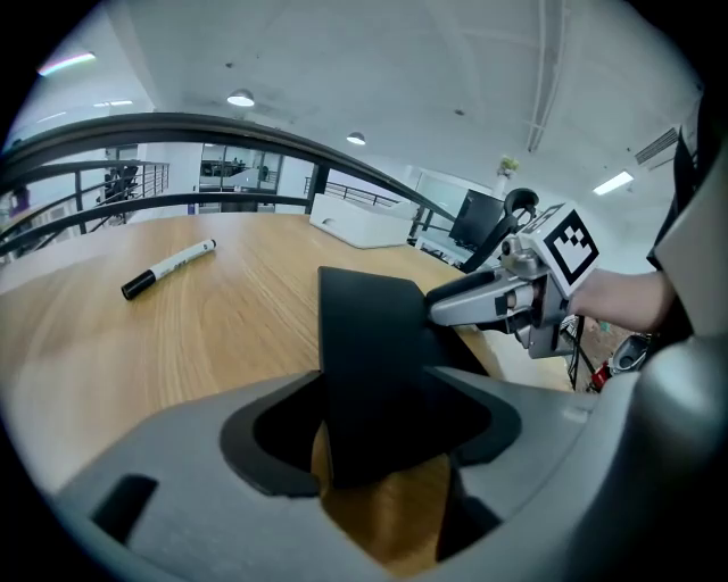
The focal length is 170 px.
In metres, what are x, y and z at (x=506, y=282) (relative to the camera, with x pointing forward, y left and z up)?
(0.146, -0.135, 0.005)

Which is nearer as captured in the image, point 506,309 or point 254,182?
point 506,309

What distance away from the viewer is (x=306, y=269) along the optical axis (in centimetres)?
23.5

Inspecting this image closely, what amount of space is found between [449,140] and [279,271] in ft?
17.634

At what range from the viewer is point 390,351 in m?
0.125

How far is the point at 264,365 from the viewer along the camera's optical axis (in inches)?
4.10

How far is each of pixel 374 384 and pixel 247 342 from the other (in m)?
0.101

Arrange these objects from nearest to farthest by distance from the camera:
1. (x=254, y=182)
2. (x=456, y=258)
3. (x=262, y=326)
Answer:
(x=262, y=326)
(x=456, y=258)
(x=254, y=182)

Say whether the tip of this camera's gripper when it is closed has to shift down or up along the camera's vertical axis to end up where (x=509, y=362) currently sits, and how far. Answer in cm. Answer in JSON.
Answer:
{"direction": "down", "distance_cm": 4.8}

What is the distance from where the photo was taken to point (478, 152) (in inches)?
127.18

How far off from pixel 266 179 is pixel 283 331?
25.642 ft

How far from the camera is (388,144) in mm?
4168

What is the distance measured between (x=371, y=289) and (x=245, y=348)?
0.473 ft

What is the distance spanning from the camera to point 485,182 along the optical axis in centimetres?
355.9

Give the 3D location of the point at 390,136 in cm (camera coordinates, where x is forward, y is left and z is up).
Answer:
(398.4, -56.3, 433.7)

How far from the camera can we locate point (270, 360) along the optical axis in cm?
10.9

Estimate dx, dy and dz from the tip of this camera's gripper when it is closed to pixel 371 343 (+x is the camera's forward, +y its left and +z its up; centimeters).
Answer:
(1.6, 0.8, 1.1)

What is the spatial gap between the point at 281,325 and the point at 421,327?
12.5cm

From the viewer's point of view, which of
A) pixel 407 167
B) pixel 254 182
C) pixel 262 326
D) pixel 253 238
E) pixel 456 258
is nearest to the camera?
pixel 262 326

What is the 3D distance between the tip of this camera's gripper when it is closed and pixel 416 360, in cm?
3.1

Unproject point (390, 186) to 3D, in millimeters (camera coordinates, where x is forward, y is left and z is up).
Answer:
(986, -123, 633)

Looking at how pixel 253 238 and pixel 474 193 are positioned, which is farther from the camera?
pixel 474 193

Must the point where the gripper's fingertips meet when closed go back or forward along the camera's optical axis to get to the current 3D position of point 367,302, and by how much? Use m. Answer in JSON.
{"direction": "forward", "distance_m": 0.068}

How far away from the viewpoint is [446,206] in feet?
15.383

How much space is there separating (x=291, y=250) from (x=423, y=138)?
17.800ft

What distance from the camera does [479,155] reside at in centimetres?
324.6
